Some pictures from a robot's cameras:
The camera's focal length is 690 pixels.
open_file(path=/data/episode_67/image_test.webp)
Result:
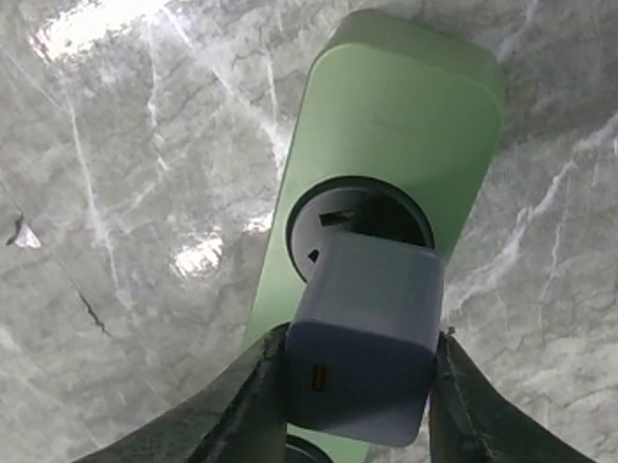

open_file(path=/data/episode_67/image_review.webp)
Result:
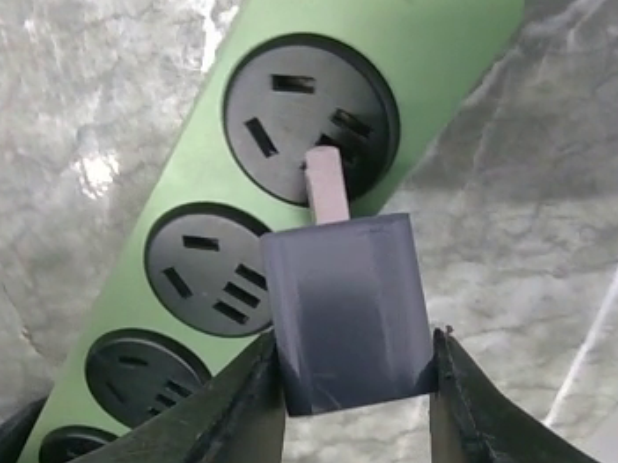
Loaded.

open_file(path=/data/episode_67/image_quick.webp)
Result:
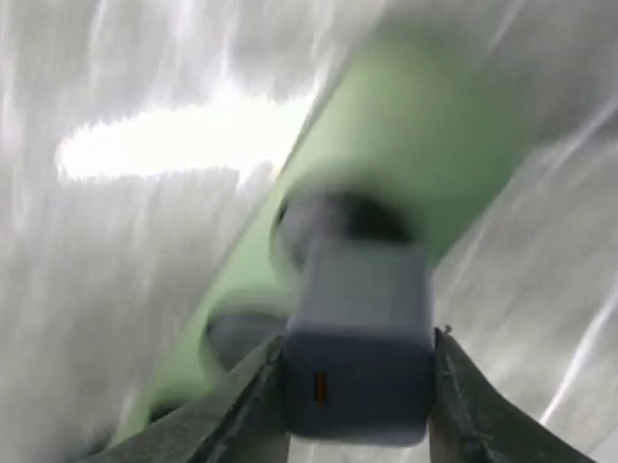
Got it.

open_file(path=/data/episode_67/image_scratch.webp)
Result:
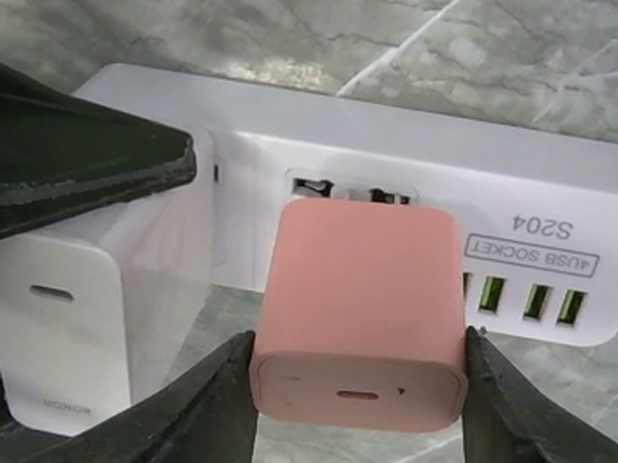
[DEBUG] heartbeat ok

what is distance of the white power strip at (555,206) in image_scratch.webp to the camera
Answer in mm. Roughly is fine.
166 millimetres.
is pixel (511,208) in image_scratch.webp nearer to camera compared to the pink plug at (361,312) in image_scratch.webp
No.
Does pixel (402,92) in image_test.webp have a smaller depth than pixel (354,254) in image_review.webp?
No.
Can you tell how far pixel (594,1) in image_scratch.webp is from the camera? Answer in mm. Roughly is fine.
170 millimetres.
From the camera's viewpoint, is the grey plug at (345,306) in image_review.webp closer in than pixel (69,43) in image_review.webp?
Yes.
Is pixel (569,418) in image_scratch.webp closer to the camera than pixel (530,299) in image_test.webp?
Yes.
